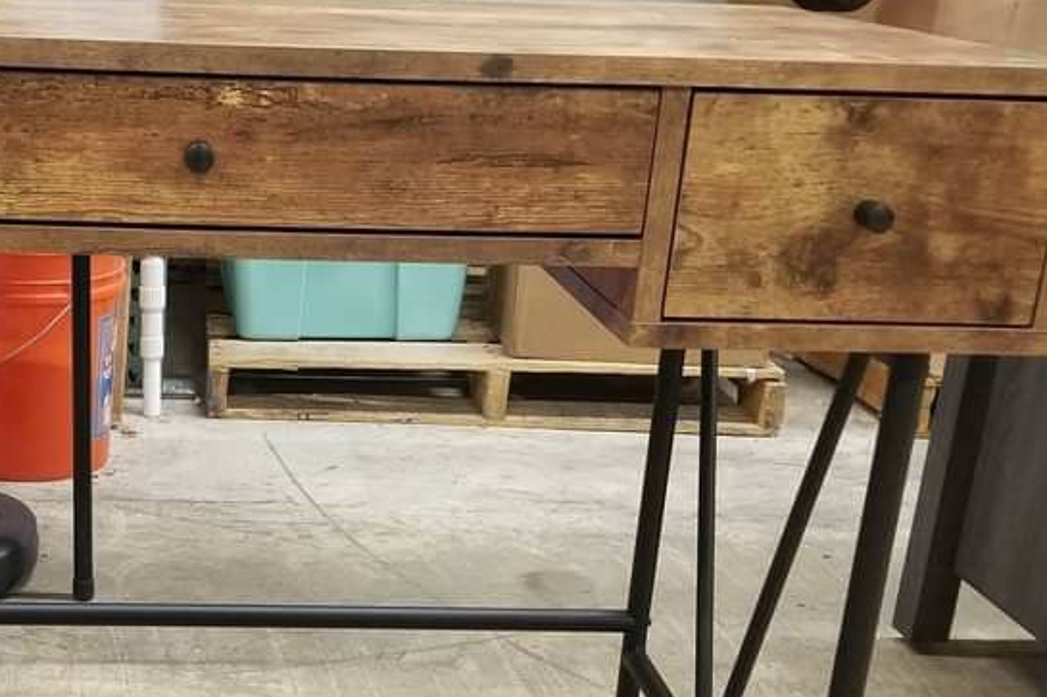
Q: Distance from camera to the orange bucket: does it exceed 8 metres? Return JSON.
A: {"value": false}
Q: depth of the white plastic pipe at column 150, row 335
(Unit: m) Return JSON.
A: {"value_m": 3.42}
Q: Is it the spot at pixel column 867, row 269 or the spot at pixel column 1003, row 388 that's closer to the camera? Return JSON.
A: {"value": "spot at pixel column 867, row 269"}
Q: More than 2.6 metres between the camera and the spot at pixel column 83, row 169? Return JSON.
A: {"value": false}
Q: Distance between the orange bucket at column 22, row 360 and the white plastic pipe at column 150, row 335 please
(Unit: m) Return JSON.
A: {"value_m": 0.35}
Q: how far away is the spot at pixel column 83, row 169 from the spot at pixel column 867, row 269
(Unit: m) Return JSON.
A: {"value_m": 0.70}
